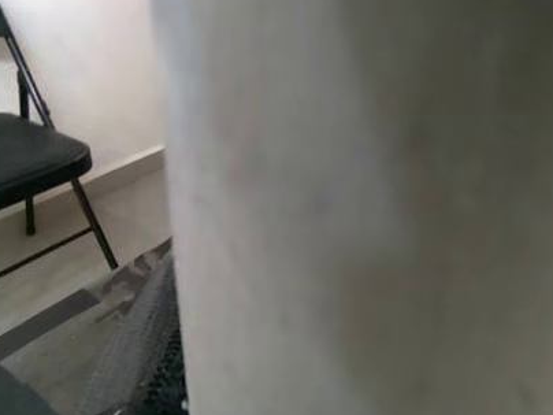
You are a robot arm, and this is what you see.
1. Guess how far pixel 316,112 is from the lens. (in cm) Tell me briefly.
Pixel 316,112 lies at roughly 4.9 cm from the camera.
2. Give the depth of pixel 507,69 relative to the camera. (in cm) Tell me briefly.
The range from the camera to pixel 507,69 is 4.6 cm.
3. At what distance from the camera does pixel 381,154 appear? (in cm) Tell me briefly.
Looking through the camera, pixel 381,154 is about 4.9 cm away.
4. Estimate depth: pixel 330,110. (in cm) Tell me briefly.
The distance between the lens and pixel 330,110 is 4.9 cm.
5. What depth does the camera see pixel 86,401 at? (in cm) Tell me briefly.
In this image, the depth of pixel 86,401 is roughly 6.4 cm.
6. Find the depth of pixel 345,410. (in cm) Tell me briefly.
The depth of pixel 345,410 is 6.2 cm.
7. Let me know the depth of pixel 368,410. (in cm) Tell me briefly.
The camera is separated from pixel 368,410 by 6.2 cm.
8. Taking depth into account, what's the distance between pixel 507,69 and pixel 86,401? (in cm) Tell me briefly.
The distance from pixel 507,69 to pixel 86,401 is 5.6 cm.
